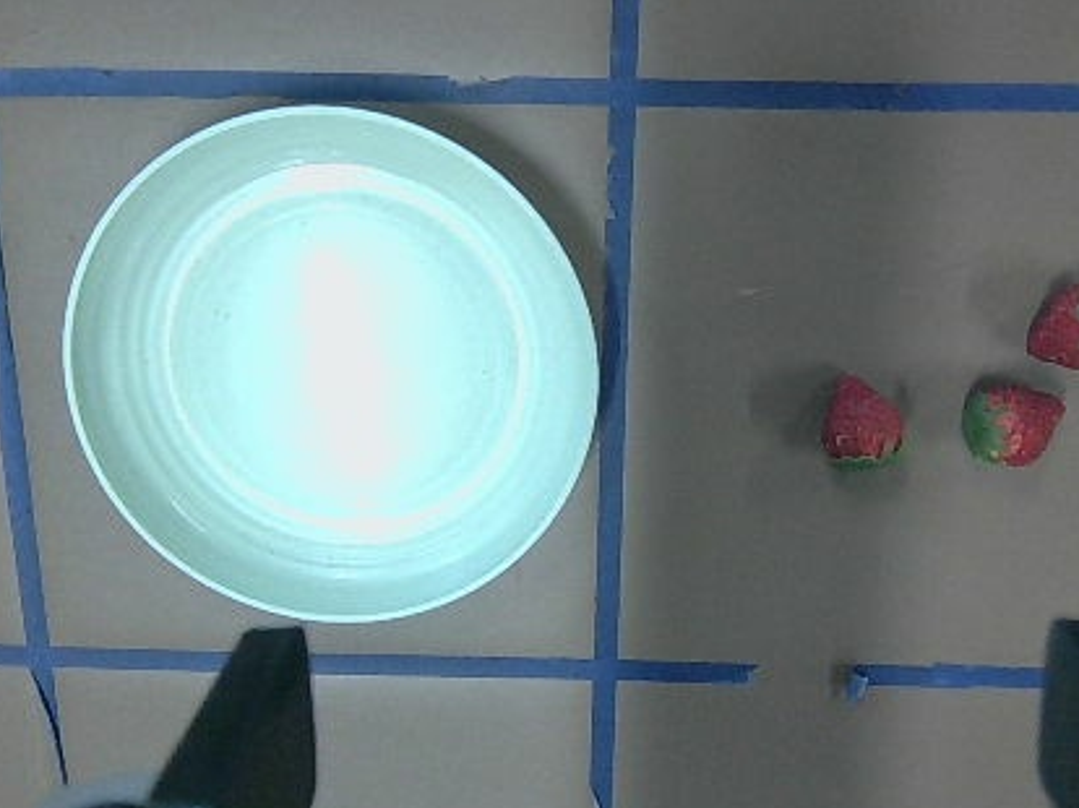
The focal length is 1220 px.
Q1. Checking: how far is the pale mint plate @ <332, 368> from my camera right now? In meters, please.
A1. About 0.466 meters

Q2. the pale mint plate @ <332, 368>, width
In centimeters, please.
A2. About 19.6 centimeters

